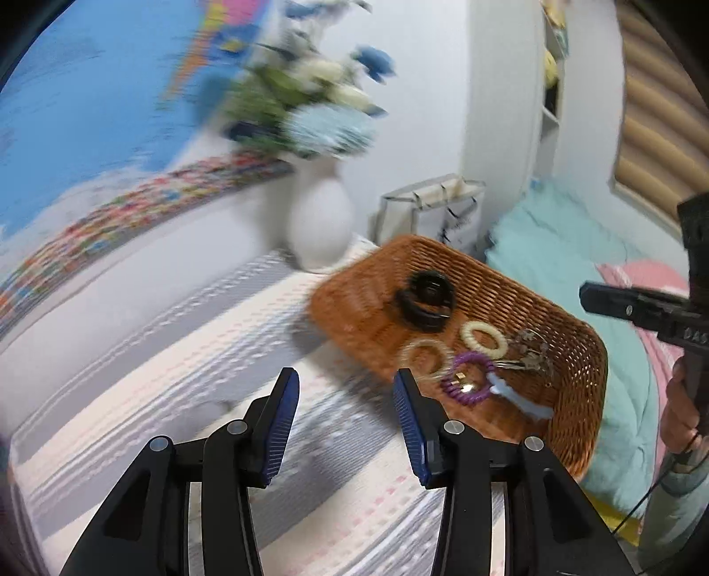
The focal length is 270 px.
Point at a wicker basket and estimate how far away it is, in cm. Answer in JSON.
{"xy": [353, 306], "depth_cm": 29.4}
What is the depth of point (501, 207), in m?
0.681
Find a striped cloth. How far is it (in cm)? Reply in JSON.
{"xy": [345, 507], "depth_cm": 17.4}
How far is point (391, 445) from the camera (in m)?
0.214
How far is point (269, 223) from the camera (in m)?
0.398
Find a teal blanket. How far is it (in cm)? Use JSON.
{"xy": [550, 244], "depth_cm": 49.8}
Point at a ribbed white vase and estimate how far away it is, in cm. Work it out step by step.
Pixel: (321, 219)
Edges: (289, 213), (353, 216)
Size in pixels = sqrt((353 - 289)**2 + (216 - 213)**2) = 64 px
True size ~ 8.3 cm
Depth = focal length * true size / size in pixels = 270 * 8.3 / 64 = 35.0 cm
